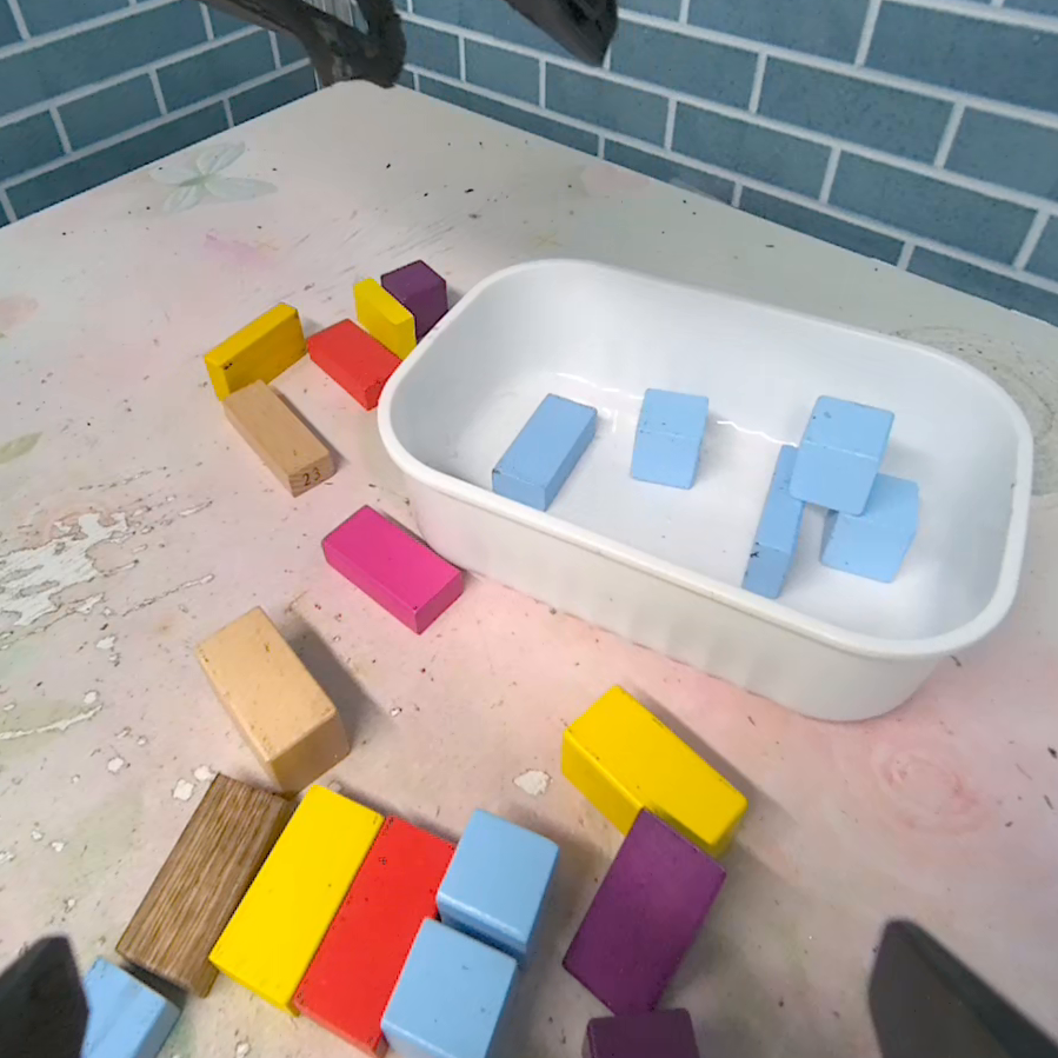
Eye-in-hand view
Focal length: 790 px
Keeping the yellow block located at (275, 930) where it is, which way must the white tub located at (802, 636) be moved to reach it, right or left?

left

Considering the gripper fingers open to 1cm, is the yellow block located at (275, 930) narrow enough to fit between them?

no

Starting from the yellow block located at (275, 930), which way in the image do you go to reach the white tub located at (802, 636): up or down?

up

